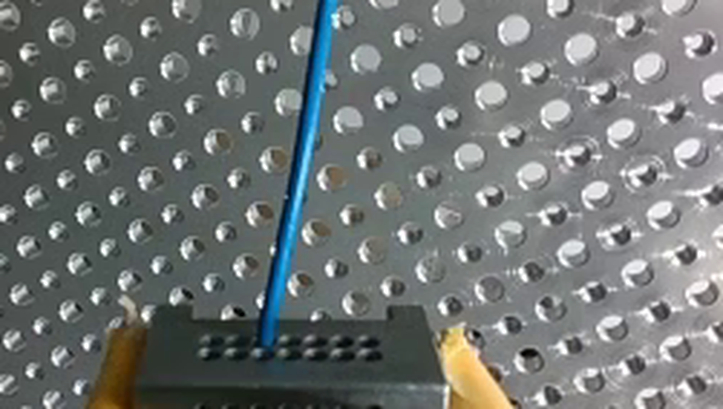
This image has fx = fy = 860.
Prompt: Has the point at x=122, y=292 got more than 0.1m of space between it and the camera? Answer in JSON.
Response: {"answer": true}

